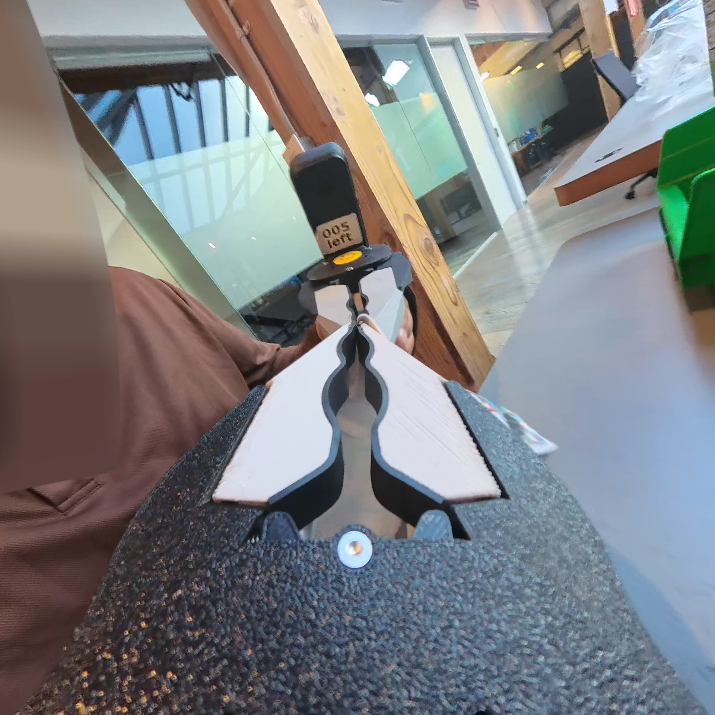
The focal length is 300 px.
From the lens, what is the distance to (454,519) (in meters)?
0.06

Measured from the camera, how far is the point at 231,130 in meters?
2.30

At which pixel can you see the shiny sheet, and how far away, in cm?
(529, 432), 22.2 cm

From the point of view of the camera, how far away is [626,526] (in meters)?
0.15

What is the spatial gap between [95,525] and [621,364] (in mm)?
413

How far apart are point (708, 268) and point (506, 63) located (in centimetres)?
707.1

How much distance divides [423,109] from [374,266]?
437.0 centimetres

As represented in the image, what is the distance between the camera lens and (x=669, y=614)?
11.6 cm

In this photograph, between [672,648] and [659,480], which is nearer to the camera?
[672,648]

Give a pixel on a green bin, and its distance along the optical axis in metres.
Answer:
[688, 216], 0.190 metres

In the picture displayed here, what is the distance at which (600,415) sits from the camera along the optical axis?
0.20 metres

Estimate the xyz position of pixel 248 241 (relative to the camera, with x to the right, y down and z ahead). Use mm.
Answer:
(-790, -836, 2168)

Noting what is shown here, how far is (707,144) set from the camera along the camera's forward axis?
11.52 inches

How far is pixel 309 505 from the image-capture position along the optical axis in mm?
69

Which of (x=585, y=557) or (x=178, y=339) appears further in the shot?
(x=178, y=339)

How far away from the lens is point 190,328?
380 millimetres

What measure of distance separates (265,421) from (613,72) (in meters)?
3.42

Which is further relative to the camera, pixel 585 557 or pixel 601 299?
pixel 601 299

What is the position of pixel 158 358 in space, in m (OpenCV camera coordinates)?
(-0.212, 0.001, 0.319)
